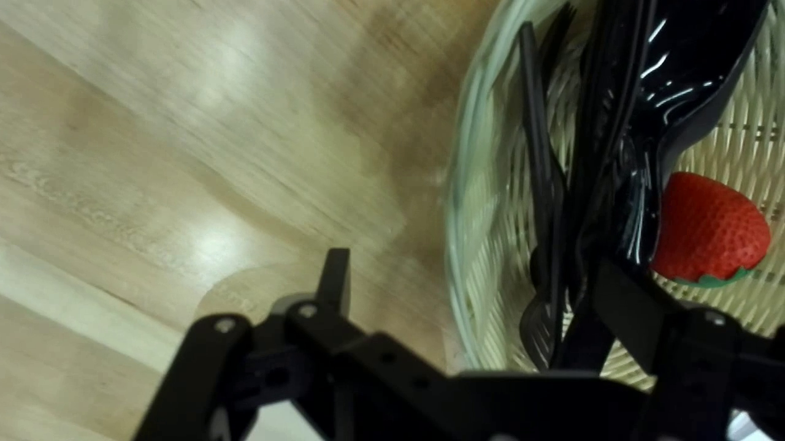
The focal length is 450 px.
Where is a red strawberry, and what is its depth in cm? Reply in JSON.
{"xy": [711, 227], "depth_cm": 17.5}
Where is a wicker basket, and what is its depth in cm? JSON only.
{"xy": [457, 245], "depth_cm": 16.8}
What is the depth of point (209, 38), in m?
0.17
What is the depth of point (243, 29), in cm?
16.6
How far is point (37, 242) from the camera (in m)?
0.19
